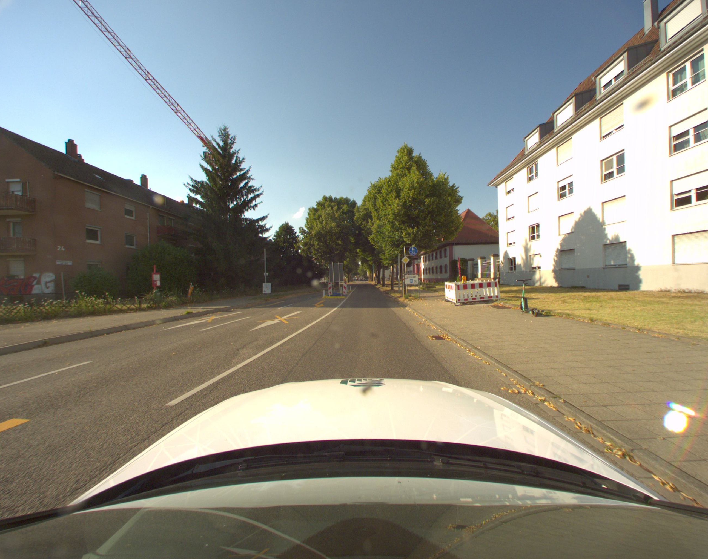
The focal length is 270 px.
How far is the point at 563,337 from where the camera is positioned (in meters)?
6.02

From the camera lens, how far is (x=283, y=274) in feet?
163

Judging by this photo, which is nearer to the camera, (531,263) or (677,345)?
(677,345)

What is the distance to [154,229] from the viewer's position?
92.4 ft

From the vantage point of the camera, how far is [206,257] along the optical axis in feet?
94.3

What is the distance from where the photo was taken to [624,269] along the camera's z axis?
1552cm

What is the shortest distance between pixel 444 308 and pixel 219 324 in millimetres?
9391

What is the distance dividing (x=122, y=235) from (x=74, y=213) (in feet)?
13.3

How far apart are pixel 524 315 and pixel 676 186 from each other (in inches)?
476

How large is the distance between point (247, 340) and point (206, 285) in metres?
23.4

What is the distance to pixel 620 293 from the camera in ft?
42.9

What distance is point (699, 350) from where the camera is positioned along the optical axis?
4564 mm

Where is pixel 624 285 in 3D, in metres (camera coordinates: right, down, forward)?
(16.11, 0.37, 15.56)

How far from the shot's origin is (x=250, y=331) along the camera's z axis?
797 cm

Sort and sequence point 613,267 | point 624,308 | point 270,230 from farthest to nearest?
1. point 270,230
2. point 613,267
3. point 624,308

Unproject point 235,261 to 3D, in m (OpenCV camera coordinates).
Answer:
(-11.78, -1.74, 26.64)

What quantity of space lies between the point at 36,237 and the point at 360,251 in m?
48.0

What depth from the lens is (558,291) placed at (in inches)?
637

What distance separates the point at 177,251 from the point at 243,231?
8080 mm

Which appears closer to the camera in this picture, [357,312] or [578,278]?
[357,312]

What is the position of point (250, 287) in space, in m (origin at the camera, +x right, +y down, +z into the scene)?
(-10.83, 0.77, 28.03)

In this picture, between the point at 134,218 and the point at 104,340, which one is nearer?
the point at 104,340

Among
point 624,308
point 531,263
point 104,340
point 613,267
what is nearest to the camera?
point 104,340
